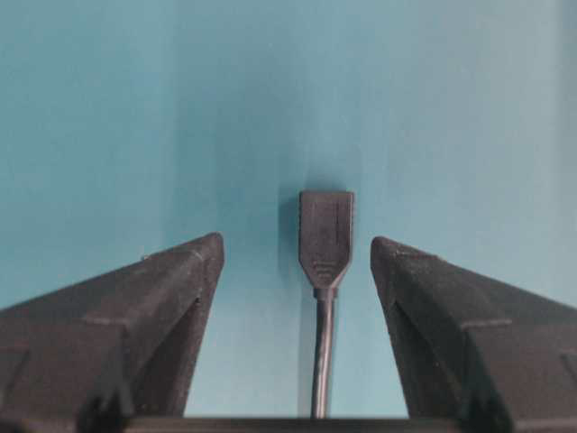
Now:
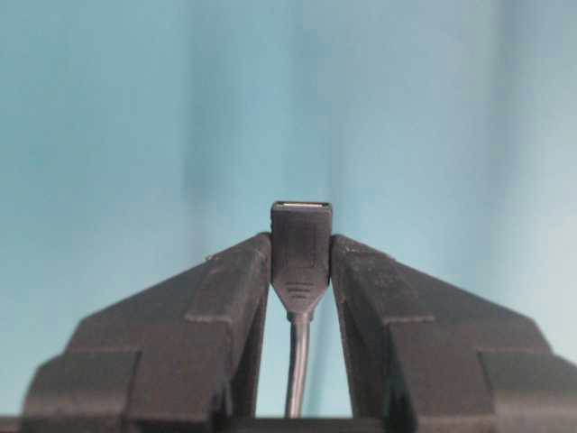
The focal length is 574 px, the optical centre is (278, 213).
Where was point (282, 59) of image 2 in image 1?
[332, 58]
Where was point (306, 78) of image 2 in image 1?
[359, 78]
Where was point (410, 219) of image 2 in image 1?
[479, 237]
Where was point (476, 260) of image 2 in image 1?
[557, 285]
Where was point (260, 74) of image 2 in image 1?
[307, 75]
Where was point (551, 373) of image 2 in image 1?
on the gripper
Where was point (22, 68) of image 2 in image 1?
[50, 71]
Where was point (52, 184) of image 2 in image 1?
[78, 198]
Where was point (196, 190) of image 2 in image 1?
[236, 205]
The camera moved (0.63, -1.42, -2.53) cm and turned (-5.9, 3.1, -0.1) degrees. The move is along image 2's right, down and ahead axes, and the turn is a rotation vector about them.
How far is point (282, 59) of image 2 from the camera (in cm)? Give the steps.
Match in image 1: (332, 58)
Lens distortion: small
Without the rotation = (332, 58) rotated by (5.9, -3.1, 0.1) degrees = (302, -7)
Parallax in y = -7 - 59 = -66 px
Pixels from centre = -7 - 213 = -220 px
Depth = (focal length * move down - pixels from centre * move ahead) / parallax = (574 * (-1.42) - (-220) * (-2.53)) / (-66) = (-815.08 - 556.6) / (-66) = -1371.68 / (-66) = 20.8 cm
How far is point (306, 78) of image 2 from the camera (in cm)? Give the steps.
Match in image 1: (359, 78)
Lens distortion: small
Without the rotation = (359, 78) rotated by (5.9, -3.1, 0.1) degrees = (330, 15)
Parallax in y = 15 - 78 = -63 px
Pixels from centre = 15 - 213 = -198 px
Depth = (focal length * move down - pixels from centre * move ahead) / parallax = (574 * (-1.42) - (-198) * (-2.53)) / (-63) = (-815.08 - 500.94) / (-63) = -1316.02 / (-63) = 20.9 cm
